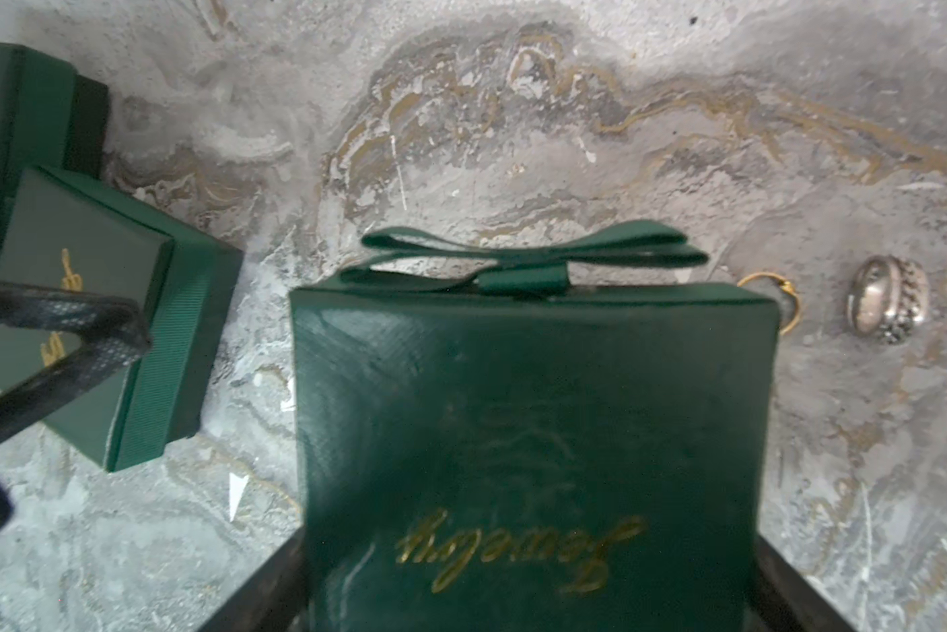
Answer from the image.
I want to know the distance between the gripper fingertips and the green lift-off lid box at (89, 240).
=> 7.5 inches
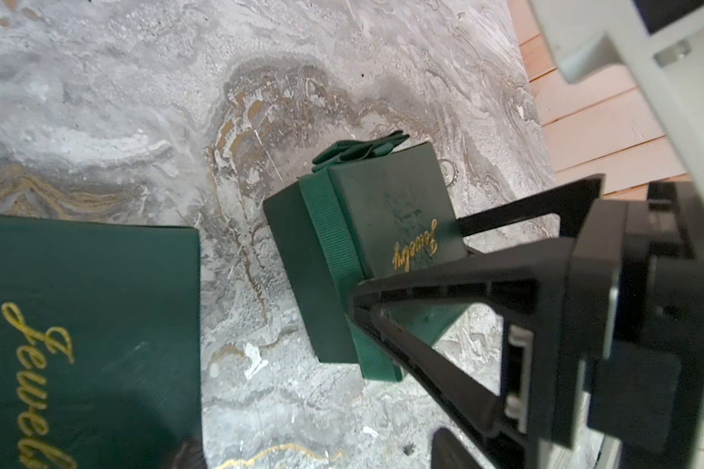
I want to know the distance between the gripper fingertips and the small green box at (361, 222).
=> 3.0 inches
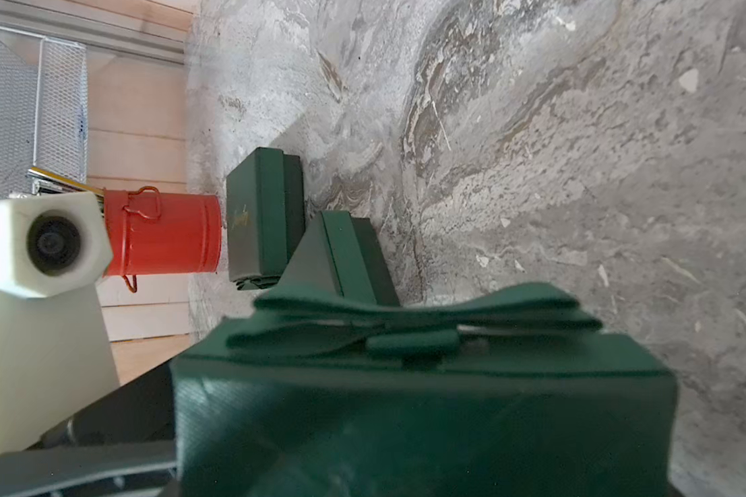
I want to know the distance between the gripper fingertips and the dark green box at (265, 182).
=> 10.4 inches
